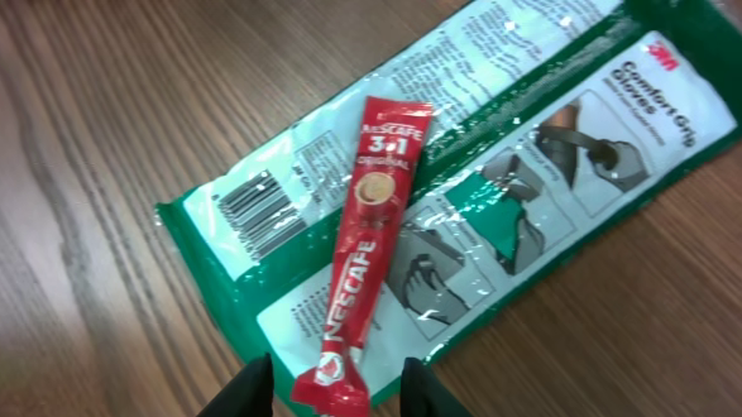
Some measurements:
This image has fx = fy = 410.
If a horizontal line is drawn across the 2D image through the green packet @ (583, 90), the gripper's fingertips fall below it.
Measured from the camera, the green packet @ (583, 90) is 8 in away.
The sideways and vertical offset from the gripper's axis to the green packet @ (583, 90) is 5 in to the right and 2 in up.
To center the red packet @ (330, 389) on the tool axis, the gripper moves 0 in to the left and 2 in down.
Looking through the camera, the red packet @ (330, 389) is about 7 in away.
